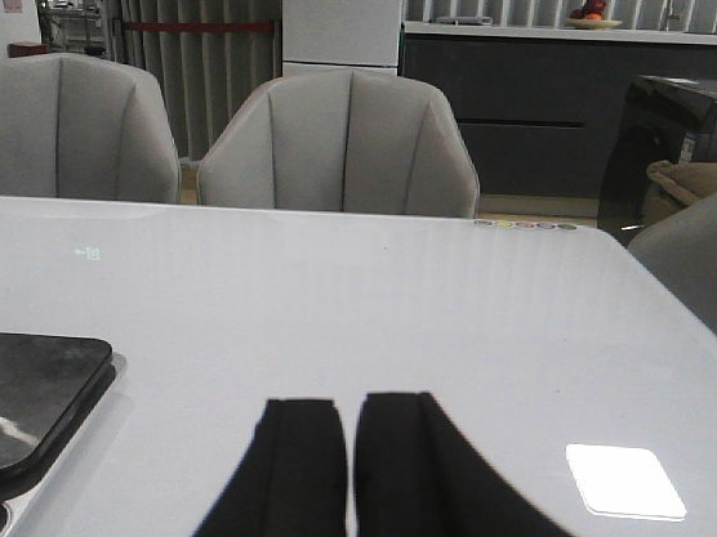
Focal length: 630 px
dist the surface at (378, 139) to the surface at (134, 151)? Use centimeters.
The distance is about 42.7 centimeters.
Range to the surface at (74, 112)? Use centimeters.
The depth is 114.2 centimeters.
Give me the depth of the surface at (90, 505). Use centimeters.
Estimated at 35.6 centimeters.
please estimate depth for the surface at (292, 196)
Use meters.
Estimated at 1.155 meters.
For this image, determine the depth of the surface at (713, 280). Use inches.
It's roughly 29.9 inches from the lens.
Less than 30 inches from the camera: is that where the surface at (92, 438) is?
Yes
